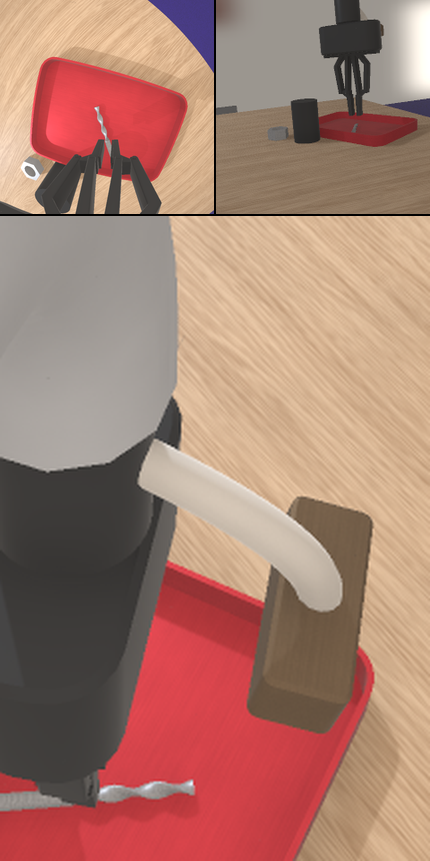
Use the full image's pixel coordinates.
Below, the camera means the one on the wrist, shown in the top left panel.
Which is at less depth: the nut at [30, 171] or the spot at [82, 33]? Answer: spot at [82, 33]
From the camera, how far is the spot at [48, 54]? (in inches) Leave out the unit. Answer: 7.4
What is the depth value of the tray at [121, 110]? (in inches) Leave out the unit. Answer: 7.7
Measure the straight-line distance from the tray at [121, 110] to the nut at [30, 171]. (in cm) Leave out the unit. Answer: 21.3
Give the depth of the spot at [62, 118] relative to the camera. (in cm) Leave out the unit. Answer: 20.1
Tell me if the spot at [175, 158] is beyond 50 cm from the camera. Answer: no
